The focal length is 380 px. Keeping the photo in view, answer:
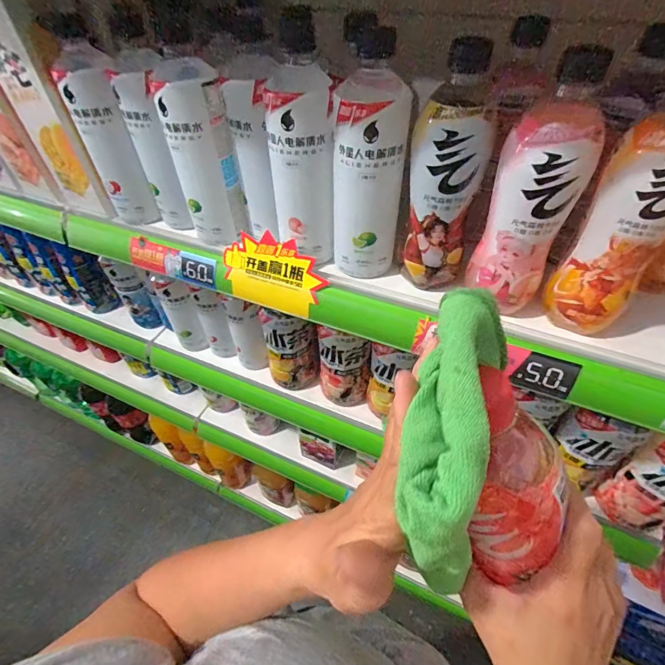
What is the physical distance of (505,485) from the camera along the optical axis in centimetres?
17.1

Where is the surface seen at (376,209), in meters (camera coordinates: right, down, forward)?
(0.043, -0.120, 0.366)

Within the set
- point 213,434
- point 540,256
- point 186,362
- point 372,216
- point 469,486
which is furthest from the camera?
point 213,434

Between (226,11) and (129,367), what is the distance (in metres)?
1.06

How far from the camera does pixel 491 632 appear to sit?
0.720 ft

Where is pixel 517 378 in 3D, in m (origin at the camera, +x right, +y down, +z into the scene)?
(0.179, 0.045, 0.366)

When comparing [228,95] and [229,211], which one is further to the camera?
[229,211]

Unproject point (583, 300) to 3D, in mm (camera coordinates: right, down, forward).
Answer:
(219, -28, 329)

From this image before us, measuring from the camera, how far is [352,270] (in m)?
0.42

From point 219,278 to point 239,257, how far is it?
44mm

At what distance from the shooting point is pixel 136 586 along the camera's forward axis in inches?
12.50

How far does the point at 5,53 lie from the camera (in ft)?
1.37

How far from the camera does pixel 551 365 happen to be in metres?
0.35

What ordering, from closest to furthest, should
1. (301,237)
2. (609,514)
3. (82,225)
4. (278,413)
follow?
(301,237) → (609,514) → (82,225) → (278,413)

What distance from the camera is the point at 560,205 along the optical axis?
0.29m

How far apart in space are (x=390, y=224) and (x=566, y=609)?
327mm

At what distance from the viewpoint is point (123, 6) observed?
0.34 meters

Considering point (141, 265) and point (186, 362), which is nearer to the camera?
point (141, 265)

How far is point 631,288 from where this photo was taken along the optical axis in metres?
0.32

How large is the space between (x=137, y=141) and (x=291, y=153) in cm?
22.1

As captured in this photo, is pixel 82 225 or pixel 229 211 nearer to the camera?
pixel 229 211

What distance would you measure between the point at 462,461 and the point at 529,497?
6.7 cm

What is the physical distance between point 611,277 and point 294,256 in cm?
29.5
